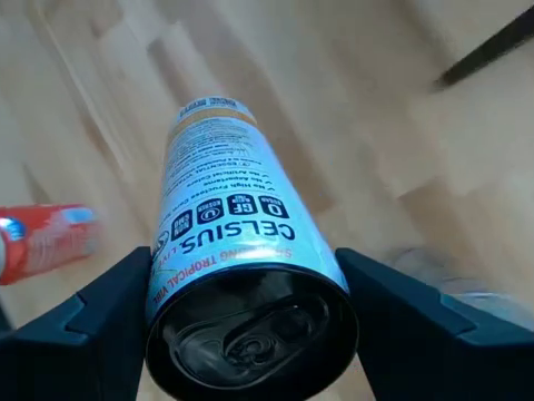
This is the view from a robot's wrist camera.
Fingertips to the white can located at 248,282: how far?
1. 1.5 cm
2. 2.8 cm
2
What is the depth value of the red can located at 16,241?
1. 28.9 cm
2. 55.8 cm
1
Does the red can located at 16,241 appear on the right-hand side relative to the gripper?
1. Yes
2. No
2
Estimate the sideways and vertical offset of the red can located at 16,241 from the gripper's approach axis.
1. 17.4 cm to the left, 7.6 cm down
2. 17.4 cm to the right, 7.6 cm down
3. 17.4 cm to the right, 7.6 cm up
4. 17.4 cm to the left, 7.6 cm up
1
